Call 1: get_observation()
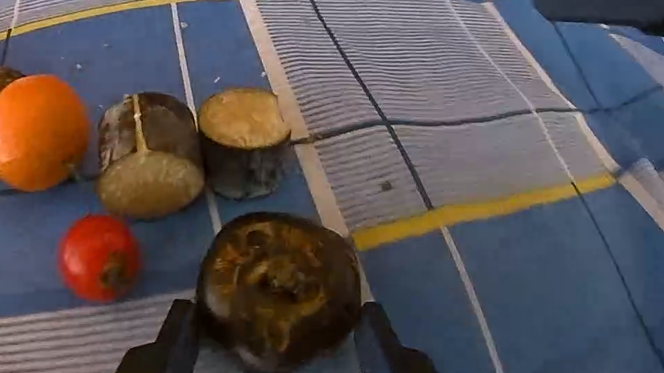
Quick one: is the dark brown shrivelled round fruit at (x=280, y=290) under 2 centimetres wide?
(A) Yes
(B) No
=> B
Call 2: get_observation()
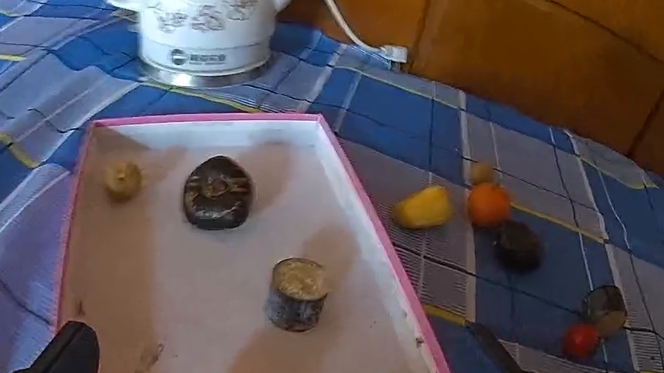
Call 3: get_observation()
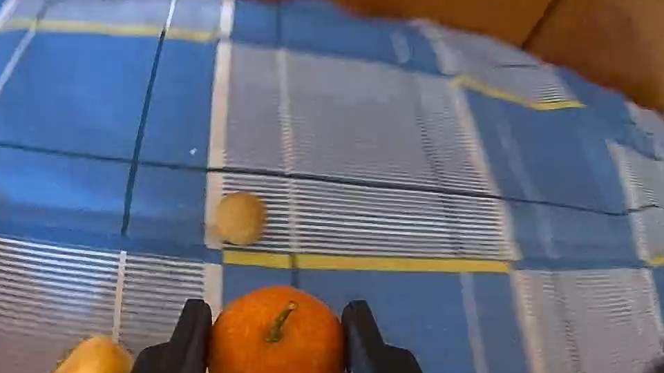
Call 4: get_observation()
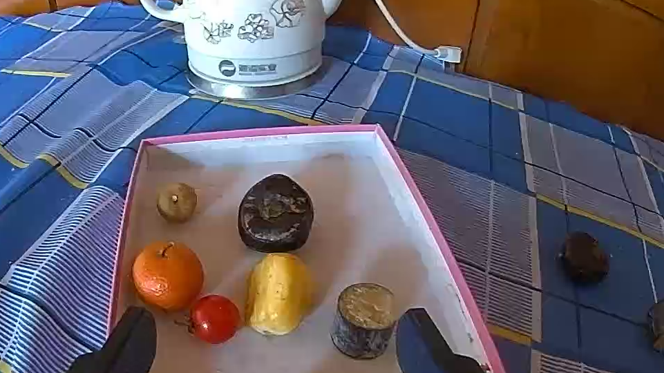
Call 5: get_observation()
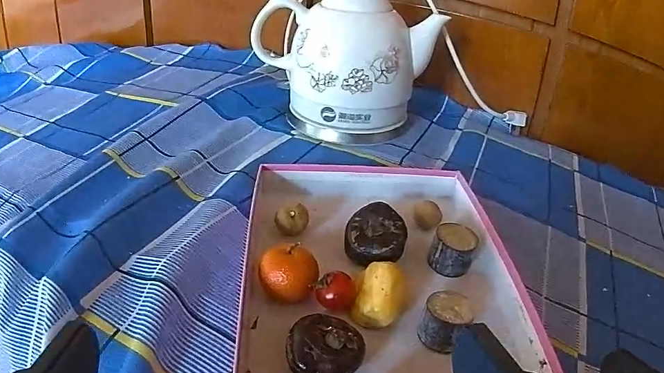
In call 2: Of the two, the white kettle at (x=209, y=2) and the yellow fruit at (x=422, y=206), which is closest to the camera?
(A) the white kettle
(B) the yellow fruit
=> B
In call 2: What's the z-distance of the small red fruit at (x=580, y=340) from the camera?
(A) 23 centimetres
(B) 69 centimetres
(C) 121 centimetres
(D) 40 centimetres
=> A
